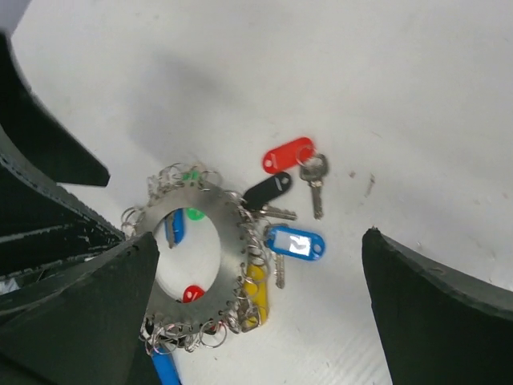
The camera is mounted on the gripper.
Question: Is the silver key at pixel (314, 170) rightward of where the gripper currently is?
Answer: Yes.

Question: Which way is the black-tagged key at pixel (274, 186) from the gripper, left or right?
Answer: Right, that's it.

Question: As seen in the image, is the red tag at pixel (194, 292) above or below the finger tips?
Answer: In the image, the red tag at pixel (194, 292) is below the finger tips.

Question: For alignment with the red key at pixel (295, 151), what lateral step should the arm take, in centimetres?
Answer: Something like 2.9cm right.

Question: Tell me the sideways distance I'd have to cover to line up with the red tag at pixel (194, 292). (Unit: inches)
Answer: About 2.4in left.

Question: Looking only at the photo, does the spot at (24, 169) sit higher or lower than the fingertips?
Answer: In the photo, the spot at (24, 169) appears higher than the fingertips.

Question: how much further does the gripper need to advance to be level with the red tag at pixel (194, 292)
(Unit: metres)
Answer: 0.050m forward.

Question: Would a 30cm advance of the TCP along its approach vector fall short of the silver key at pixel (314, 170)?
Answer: No.

